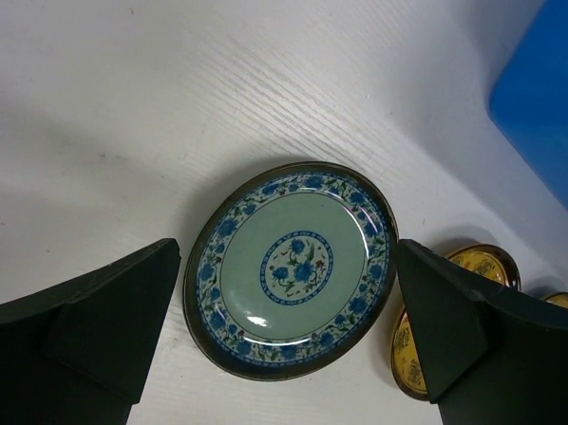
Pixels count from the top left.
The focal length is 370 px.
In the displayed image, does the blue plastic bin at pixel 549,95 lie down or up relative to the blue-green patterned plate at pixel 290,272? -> Up.
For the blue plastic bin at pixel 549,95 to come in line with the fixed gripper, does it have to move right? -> No.
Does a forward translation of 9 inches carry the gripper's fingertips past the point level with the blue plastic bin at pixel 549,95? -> Yes.
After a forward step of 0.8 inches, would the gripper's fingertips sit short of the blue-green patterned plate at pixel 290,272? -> Yes.
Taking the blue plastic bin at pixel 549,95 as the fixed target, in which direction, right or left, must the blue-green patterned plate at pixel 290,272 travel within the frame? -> Right.
